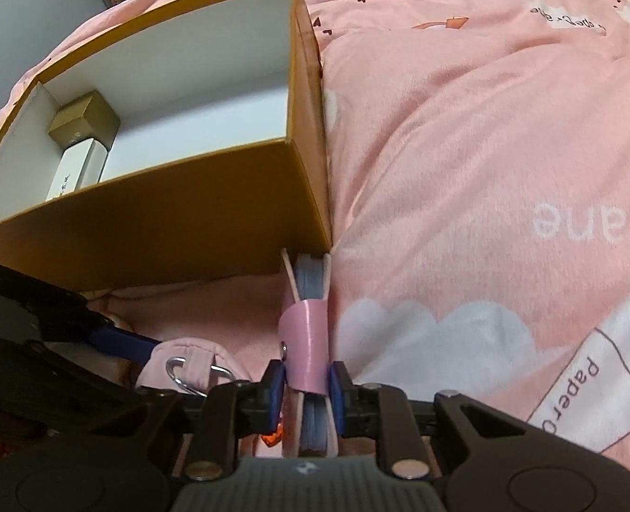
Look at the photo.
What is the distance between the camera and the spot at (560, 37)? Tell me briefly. I'd say 0.316 metres.
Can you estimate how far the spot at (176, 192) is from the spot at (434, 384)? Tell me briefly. My estimate is 0.146 metres.
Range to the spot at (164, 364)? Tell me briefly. About 0.181 metres from the camera.
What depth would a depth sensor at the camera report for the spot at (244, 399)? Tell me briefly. It's 0.091 metres away.
